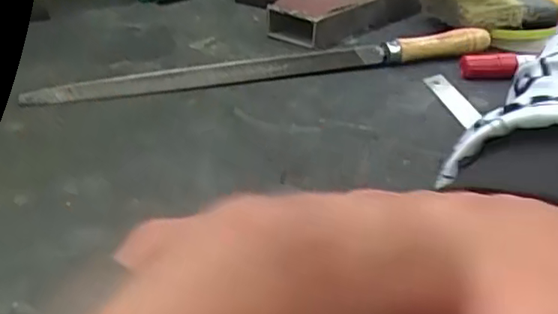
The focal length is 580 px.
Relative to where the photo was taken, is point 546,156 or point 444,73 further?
point 444,73

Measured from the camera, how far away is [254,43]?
47.3 cm

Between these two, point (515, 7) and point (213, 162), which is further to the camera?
point (515, 7)

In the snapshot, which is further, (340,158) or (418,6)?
(418,6)

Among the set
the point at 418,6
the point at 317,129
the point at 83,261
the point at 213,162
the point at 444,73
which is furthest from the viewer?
the point at 418,6

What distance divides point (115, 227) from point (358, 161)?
0.433ft

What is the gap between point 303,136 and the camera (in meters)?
0.338

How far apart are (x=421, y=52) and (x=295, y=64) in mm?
104

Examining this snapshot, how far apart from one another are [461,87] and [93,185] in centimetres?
25.7

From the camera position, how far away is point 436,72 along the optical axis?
0.423 metres

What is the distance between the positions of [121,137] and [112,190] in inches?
2.05

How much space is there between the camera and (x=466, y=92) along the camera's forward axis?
0.398 m

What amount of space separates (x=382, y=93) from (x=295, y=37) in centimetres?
11.2

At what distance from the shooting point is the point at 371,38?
19.45 inches

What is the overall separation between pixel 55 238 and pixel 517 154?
187 mm

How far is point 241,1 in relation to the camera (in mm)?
572

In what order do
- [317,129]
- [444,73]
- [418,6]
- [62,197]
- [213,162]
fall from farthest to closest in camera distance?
[418,6] → [444,73] → [317,129] → [213,162] → [62,197]

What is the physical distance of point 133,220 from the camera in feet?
0.860

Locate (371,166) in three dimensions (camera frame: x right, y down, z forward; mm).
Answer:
(49, 5, 308)

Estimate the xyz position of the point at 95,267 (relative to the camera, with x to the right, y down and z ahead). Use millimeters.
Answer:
(-75, 45, 236)

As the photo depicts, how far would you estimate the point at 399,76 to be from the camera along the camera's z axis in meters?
0.417

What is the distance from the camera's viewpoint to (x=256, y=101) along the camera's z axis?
37.2cm

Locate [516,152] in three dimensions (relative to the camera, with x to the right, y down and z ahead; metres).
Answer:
(0.071, -0.001, 0.173)
